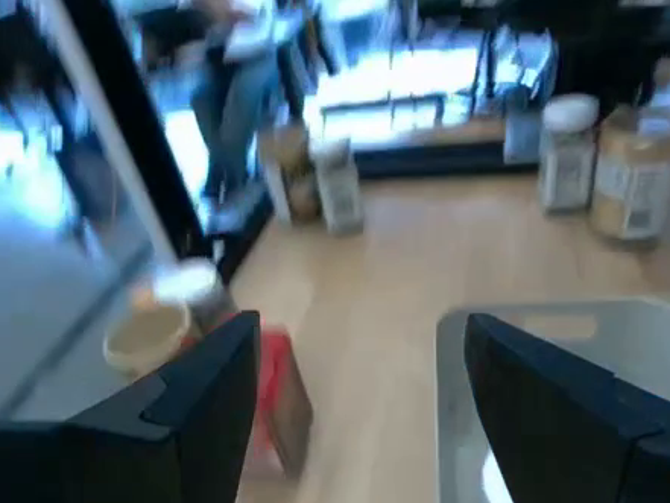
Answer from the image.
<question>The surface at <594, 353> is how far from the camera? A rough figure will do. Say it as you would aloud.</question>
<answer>thirty-two centimetres</answer>
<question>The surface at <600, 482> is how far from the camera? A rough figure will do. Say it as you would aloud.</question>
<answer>six centimetres</answer>
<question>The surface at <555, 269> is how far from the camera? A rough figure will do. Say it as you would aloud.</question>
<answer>forty-five centimetres</answer>
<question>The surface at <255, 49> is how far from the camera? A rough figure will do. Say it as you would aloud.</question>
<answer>one hundred eighty-two centimetres</answer>
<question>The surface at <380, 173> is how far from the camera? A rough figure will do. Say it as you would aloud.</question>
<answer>sixty-four centimetres</answer>
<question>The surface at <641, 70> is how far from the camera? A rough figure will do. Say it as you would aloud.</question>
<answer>forty-nine centimetres</answer>
